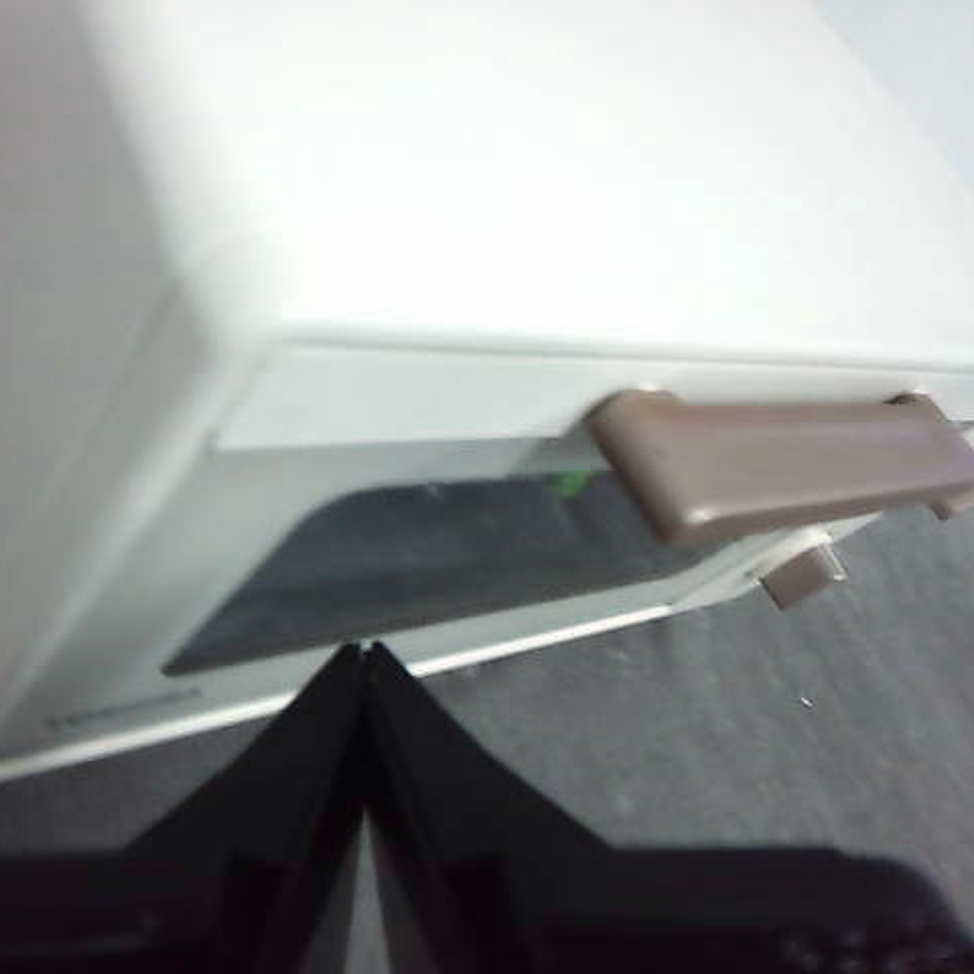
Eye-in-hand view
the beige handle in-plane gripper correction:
0.085 m right, then 0.013 m up.
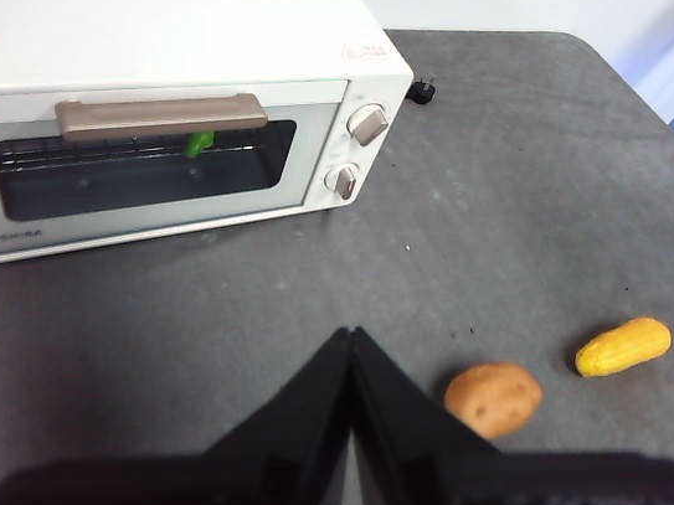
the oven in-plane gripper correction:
0.120 m left, then 0.011 m up.
